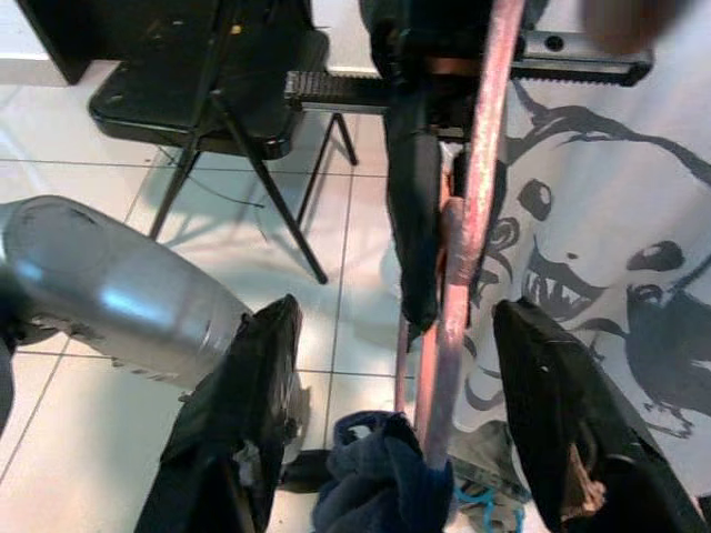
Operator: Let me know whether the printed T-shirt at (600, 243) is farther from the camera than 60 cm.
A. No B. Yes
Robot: A. No
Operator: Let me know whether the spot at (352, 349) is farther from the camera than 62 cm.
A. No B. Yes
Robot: B. Yes
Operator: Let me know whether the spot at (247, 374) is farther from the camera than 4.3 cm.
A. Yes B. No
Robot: A. Yes
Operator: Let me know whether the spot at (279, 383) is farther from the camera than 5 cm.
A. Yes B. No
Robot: A. Yes
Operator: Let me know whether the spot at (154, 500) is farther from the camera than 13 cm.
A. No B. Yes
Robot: A. No
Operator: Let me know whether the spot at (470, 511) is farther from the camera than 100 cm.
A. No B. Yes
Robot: A. No
